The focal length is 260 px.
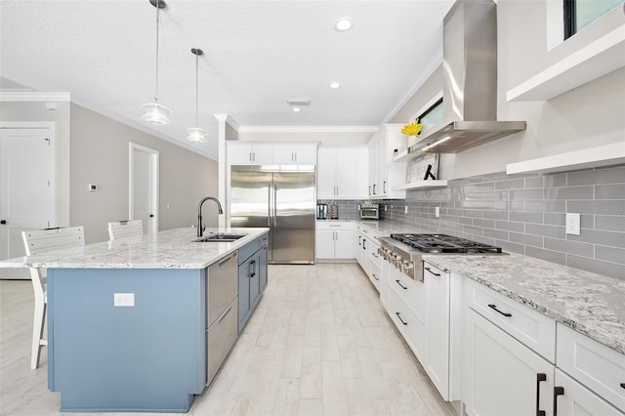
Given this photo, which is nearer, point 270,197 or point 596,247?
point 596,247

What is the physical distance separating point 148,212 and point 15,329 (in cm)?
381

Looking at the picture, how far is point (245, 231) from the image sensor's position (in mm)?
2971

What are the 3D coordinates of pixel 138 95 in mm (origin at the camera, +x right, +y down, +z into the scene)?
(-2684, -1737, 3955)

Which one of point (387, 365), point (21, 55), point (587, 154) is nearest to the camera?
point (587, 154)

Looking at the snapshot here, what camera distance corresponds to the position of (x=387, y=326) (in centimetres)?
254

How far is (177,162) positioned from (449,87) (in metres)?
6.92

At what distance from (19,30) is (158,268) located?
3006 mm

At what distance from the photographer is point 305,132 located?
5391 mm

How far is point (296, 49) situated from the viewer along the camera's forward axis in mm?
2703

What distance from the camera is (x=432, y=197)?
295 centimetres

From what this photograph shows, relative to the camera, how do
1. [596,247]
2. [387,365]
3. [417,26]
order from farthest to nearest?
[417,26] → [387,365] → [596,247]

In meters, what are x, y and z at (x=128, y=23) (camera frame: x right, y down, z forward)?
(-1.70, -1.70, 2.37)

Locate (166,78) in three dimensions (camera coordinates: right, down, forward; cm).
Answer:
(-193, -171, 339)

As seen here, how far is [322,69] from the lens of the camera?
311cm

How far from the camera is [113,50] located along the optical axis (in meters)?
2.78

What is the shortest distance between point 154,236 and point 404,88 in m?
3.57

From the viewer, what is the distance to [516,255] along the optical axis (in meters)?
1.66

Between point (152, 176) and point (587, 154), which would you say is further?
point (152, 176)

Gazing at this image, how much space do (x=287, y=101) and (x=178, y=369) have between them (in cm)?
368

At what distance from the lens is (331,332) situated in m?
2.43

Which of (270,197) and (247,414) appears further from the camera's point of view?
(270,197)

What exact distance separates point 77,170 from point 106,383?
392 centimetres
